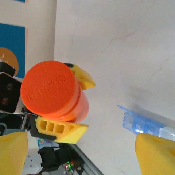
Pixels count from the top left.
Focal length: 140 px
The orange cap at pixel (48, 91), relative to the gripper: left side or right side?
Left.
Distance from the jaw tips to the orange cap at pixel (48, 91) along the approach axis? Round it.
4 centimetres.
